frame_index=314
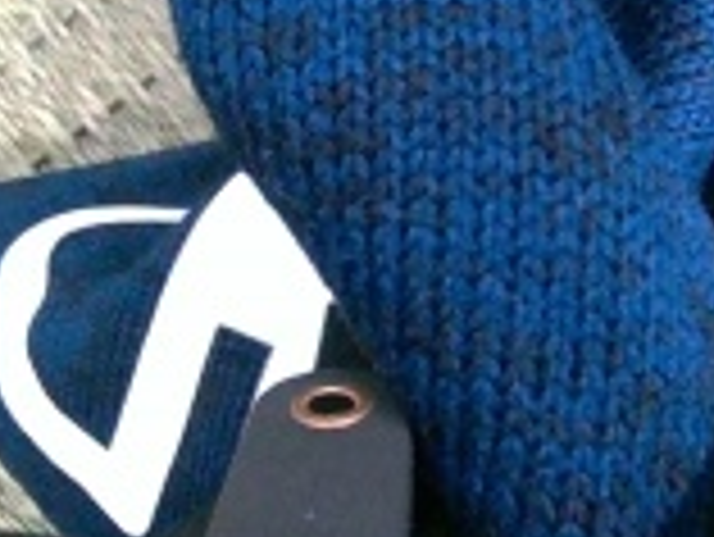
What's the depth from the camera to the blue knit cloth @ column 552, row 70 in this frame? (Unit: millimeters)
75
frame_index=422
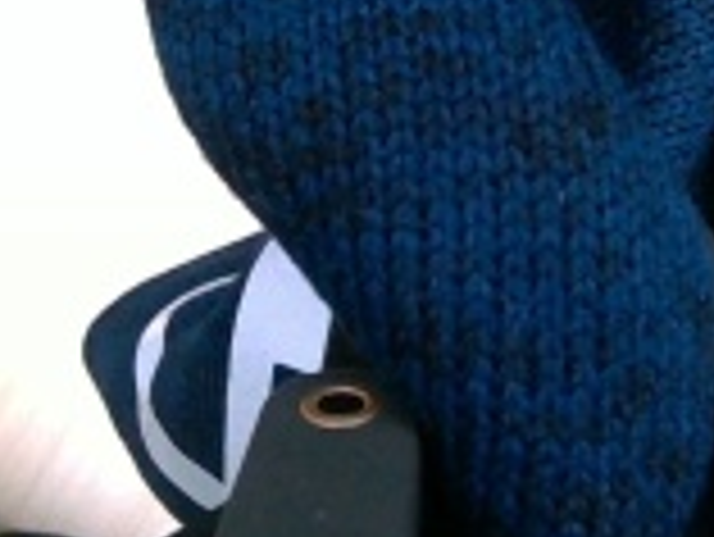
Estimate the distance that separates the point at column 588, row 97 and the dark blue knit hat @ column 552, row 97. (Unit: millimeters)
3
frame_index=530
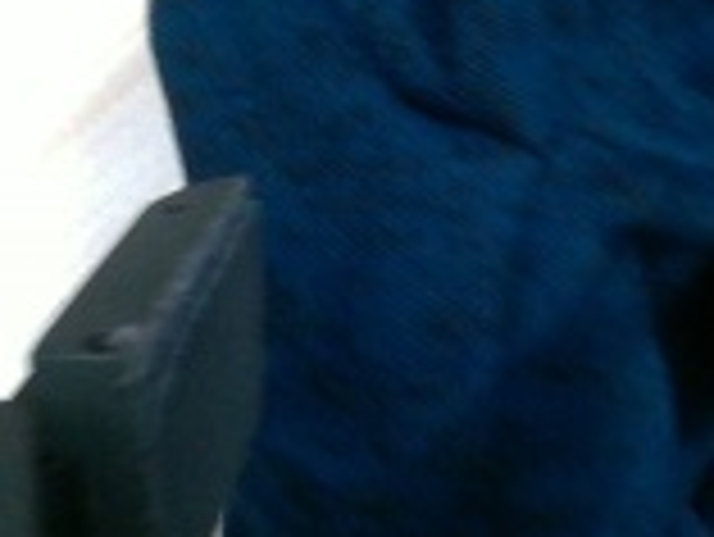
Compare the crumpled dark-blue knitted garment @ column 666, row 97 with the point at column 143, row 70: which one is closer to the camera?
crumpled dark-blue knitted garment @ column 666, row 97
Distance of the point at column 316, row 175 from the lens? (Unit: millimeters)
185
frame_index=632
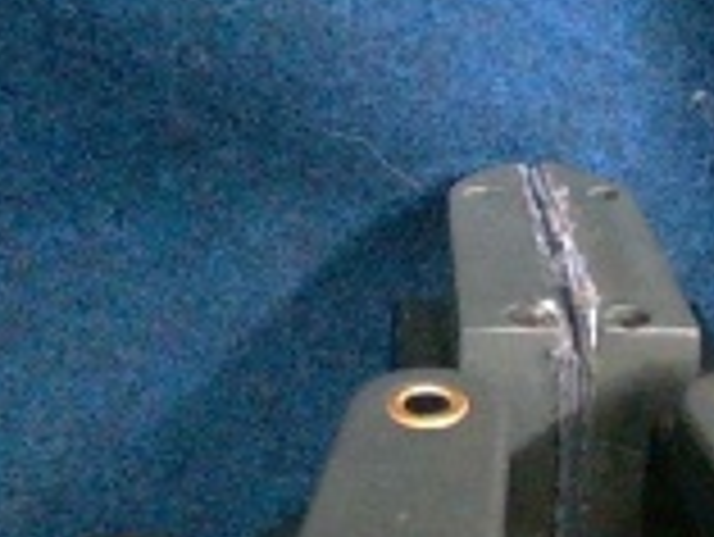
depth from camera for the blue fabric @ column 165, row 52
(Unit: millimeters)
104
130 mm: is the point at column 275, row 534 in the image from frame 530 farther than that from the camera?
yes
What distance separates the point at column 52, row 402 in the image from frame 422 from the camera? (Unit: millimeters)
445
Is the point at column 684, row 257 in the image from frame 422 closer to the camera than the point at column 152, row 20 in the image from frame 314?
yes
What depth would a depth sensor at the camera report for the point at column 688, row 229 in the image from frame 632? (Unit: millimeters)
117
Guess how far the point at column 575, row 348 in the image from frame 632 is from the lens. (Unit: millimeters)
80
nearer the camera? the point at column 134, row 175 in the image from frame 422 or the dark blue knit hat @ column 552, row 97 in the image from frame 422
dark blue knit hat @ column 552, row 97 in the image from frame 422
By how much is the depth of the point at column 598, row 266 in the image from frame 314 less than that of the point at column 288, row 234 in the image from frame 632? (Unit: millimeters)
39
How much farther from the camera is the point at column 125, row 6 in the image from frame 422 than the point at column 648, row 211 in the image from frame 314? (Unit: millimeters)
427
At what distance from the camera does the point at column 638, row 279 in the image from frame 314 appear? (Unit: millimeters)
73
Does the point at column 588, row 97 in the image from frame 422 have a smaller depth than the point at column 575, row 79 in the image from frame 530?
yes
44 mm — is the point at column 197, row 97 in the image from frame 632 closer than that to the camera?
no
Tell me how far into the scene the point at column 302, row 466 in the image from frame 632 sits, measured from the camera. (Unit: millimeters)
108
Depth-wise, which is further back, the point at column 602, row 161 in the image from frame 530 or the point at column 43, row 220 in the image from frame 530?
point at column 43, row 220 in the image from frame 530
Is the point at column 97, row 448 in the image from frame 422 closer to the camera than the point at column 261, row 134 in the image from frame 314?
no
